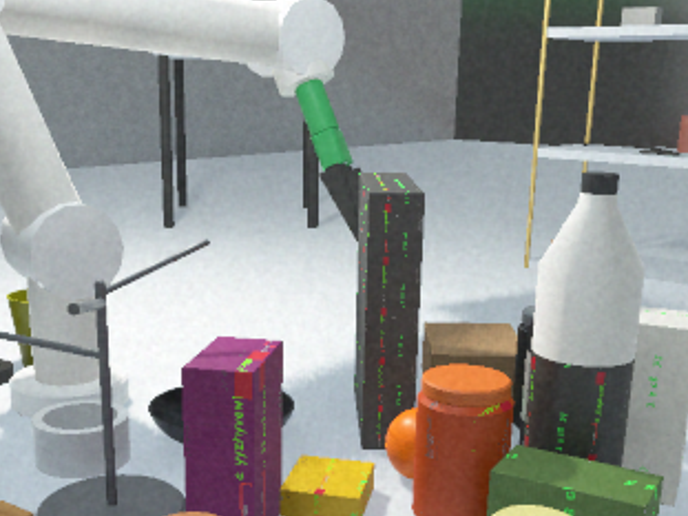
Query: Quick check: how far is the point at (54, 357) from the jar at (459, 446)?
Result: 20.3 in.
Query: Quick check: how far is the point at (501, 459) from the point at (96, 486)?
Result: 14.8 in.
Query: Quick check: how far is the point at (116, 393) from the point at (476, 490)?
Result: 19.0 in.
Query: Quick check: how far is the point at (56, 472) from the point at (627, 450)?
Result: 22.0 in.
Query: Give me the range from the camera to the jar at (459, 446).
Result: 30.1 in.
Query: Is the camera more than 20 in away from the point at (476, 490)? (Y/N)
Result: Y.
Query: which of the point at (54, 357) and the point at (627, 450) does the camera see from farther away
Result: The point at (54, 357).
